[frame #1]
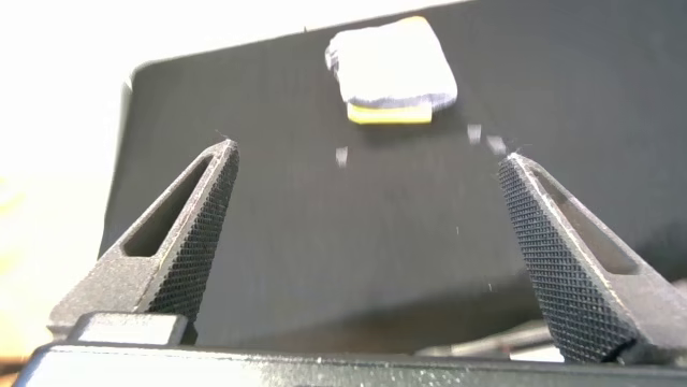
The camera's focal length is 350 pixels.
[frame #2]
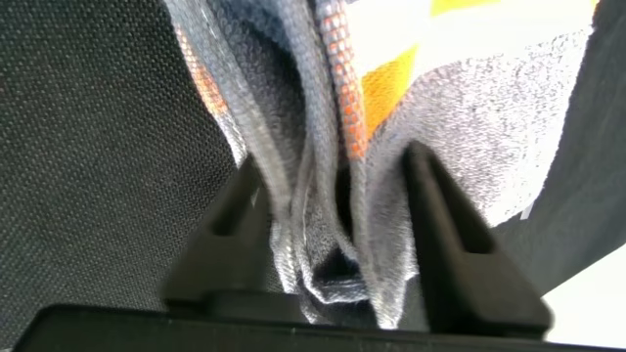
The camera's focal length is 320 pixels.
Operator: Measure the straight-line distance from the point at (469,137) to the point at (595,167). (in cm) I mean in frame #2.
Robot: It comes to 22.8 centimeters.
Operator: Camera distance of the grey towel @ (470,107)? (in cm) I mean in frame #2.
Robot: 12.1 centimeters or so.
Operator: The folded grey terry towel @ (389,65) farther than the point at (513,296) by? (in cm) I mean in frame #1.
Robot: That's about 17.2 centimeters.
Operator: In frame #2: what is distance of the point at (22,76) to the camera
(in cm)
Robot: Close to 8.1 centimeters.
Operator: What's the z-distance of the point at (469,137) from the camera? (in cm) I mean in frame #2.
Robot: That's 12.7 centimeters.
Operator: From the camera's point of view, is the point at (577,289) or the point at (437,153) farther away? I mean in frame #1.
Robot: The point at (437,153) is the farther one.
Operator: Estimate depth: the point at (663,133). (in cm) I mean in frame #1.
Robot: Roughly 51.4 centimeters from the viewpoint.
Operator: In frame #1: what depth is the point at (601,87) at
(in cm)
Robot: That's 58.5 centimeters.
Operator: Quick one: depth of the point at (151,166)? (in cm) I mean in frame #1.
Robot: About 56.4 centimeters from the camera.
